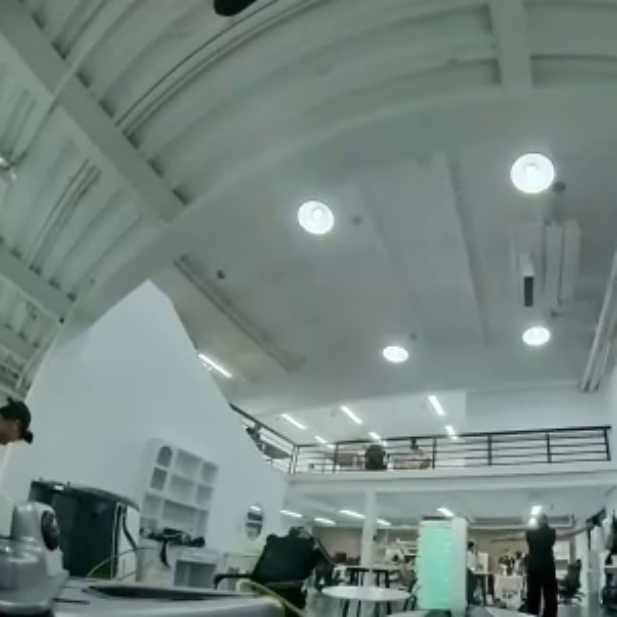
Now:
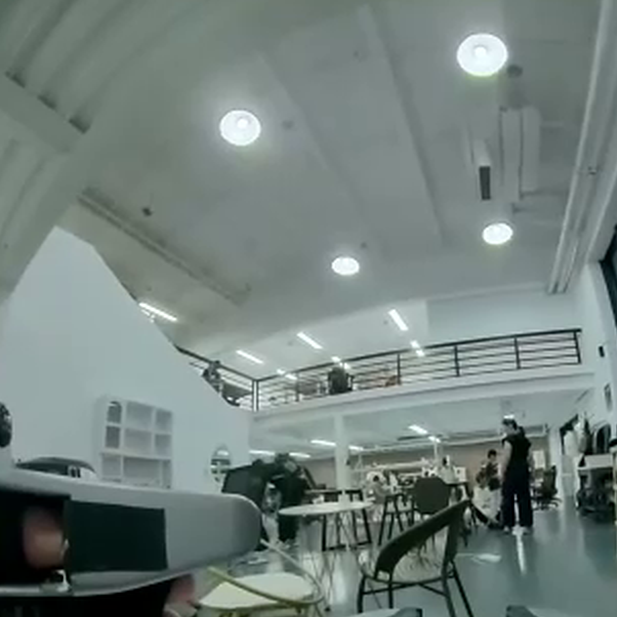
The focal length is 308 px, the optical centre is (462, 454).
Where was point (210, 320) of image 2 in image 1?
[261, 382]
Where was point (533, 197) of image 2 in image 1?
[571, 304]
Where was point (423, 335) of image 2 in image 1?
[459, 423]
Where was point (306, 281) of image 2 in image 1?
[356, 362]
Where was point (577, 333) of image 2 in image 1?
[606, 430]
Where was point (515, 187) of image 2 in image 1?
[555, 295]
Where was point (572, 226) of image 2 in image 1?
[606, 330]
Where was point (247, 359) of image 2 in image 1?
[290, 424]
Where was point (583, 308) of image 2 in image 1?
[613, 407]
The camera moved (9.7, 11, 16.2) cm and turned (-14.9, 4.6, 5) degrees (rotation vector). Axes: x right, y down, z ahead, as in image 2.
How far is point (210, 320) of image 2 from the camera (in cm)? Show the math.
In image 1: (261, 382)
Lens distortion: too large to triangulate
Depth ≈ 618.7 cm
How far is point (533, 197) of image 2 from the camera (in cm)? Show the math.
In image 1: (571, 304)
Lens distortion: too large to triangulate
Depth ≈ 416.7 cm
